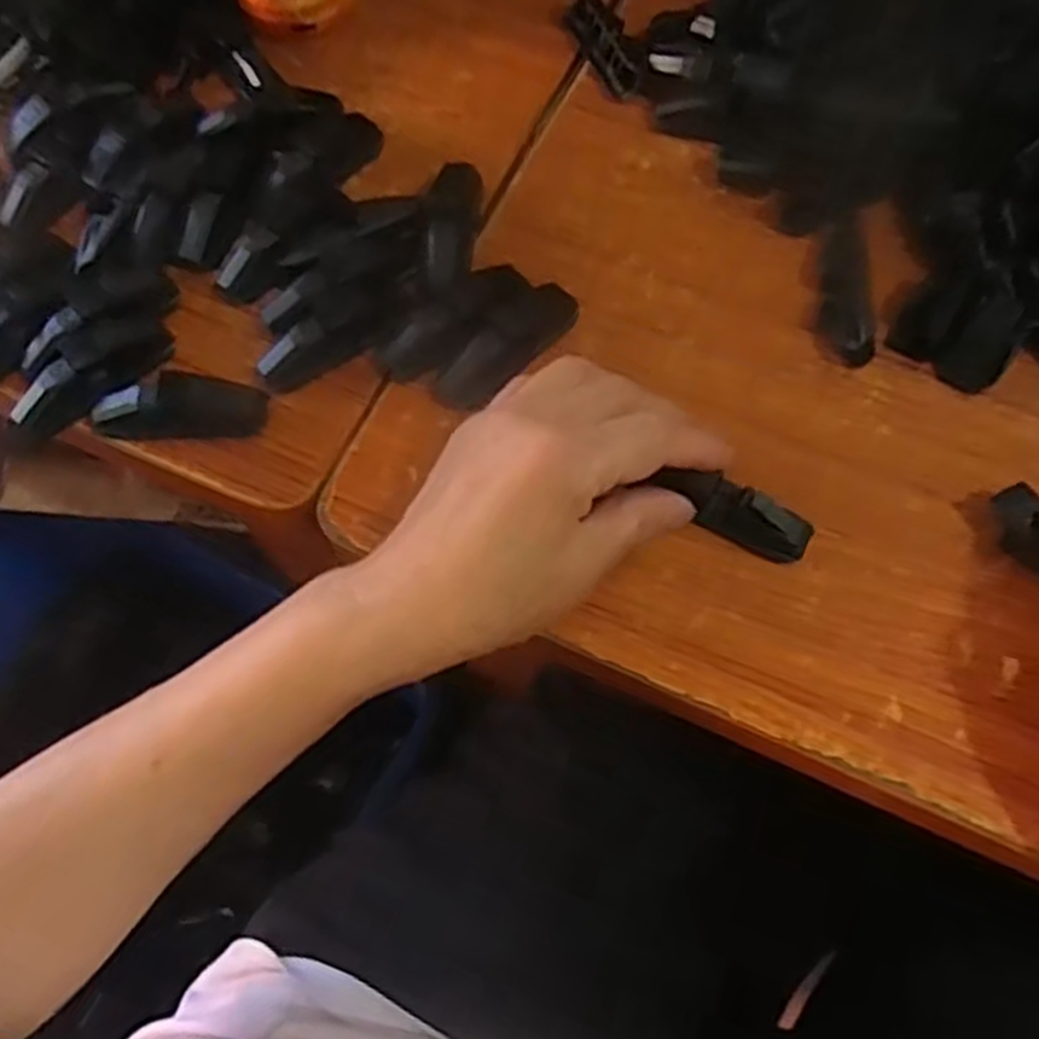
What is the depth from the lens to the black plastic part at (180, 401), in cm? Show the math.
Edge pixels: (93, 410), (268, 409)
Physical size across the view: about 7.4 cm
Size in pixels = sqrt((268 - 93)^2 + (410 - 409)^2) = 175 px
Focal length: about 920 px
Distance = focal length * physical size / size in pixels = 920 * 7.4 / 175 = 38.9 cm
